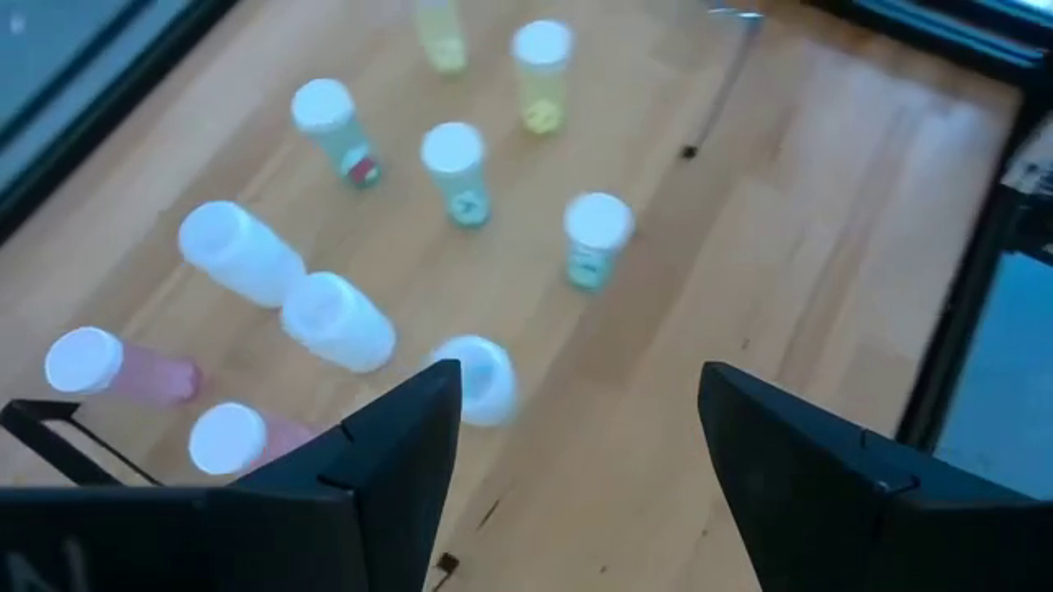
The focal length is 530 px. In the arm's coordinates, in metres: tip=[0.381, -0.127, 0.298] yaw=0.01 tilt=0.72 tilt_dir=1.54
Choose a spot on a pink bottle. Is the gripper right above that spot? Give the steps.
Pink bottle: pixel (96, 364)
Spot straight below the gripper: (533, 477)
Error right in the picture: about -0.183 m
Error up in the picture: about 0.031 m
Picture right, in the arm's axes = (cos(yaw), sin(yaw)) = (cos(0.01), sin(0.01)) = (1.000, 0.010)
Picture up, in the arm's axes = (-sin(yaw), cos(yaw)) = (-0.010, 1.000)
Move = error right * picture right + error up * picture up = -0.183 * (1.000, 0.010) + 0.031 * (-0.010, 1.000) = (-0.183, 0.029) m
Goal = tip + move = (0.381, -0.127) + (-0.183, 0.029) = (0.198, -0.098) m
Distance to move = sqrt((-0.183)^2 + 0.029^2) = 0.185 m
Lined up (within 0.02 m)? 0.185 >= 0.02, so no
